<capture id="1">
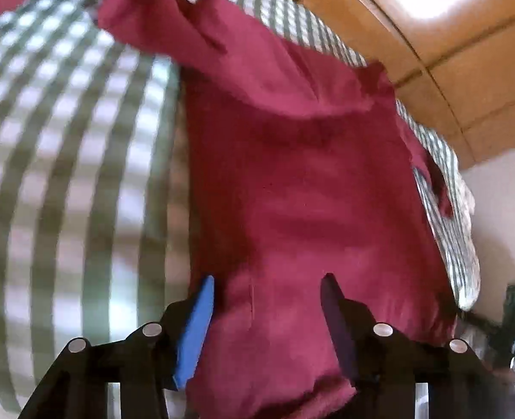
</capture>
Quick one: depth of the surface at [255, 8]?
about 10.3 inches
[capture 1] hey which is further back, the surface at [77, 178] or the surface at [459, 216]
the surface at [459, 216]
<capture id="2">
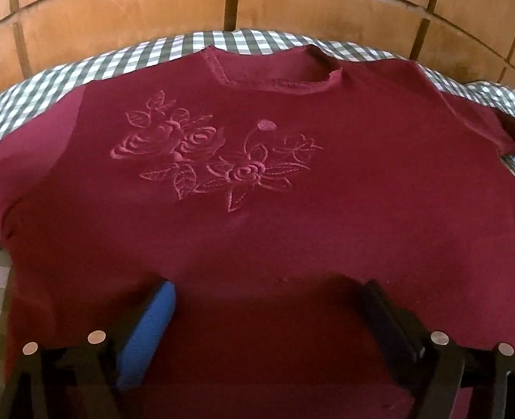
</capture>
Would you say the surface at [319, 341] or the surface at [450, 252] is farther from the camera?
the surface at [450, 252]
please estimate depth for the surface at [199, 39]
about 12.1 inches
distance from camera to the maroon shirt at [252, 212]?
about 4.9 inches
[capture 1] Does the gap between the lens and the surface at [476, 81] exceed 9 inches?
yes
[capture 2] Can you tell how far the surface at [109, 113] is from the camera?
about 6.8 inches
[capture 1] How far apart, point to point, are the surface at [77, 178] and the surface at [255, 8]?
about 11.8 inches
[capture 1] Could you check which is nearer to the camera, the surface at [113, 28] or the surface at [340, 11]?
the surface at [113, 28]
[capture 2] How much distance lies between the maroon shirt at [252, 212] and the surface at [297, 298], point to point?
about 1.8 inches
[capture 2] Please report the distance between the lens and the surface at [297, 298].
about 4.0 inches
